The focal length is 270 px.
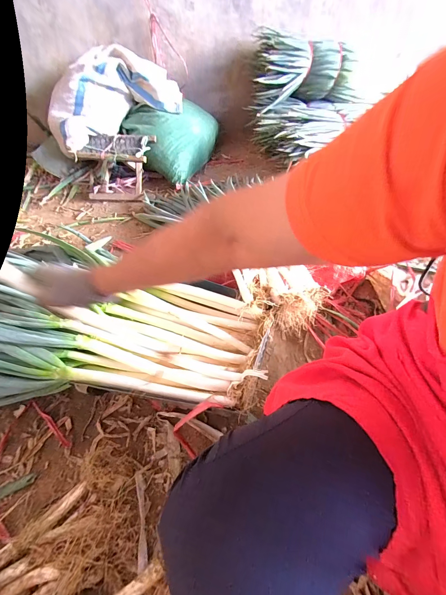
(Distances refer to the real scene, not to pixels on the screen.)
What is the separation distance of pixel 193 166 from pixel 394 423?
1387 mm

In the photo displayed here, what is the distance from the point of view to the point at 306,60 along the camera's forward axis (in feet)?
4.226

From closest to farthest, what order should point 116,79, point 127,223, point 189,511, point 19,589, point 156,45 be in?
point 189,511
point 19,589
point 127,223
point 116,79
point 156,45

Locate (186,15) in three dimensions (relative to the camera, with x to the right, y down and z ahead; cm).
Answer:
(-19.2, -150.0, 142.9)

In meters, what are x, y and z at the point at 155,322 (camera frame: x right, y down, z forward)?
(-0.168, 0.061, 0.673)

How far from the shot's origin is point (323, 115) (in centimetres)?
119.9

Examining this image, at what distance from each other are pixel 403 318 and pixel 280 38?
1.643m

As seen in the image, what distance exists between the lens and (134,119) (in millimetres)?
1366

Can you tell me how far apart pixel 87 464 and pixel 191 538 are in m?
0.493

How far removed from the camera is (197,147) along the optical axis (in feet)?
4.565

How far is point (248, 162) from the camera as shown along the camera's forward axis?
157.2 cm

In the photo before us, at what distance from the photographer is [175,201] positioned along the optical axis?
4.010 feet

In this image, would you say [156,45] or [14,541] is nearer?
[14,541]

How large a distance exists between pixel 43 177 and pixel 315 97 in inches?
59.55

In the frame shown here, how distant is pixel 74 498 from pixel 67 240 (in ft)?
3.090

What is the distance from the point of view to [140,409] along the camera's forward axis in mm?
648

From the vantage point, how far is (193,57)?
1500 mm

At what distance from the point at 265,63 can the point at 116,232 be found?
112.1 cm

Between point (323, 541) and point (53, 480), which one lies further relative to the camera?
point (53, 480)

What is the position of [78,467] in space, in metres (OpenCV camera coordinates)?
(-0.305, 0.360, 0.569)

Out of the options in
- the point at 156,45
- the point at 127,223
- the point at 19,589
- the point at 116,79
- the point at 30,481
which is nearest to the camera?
the point at 19,589

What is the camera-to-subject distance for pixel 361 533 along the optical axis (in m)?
0.211

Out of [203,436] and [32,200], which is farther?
[32,200]
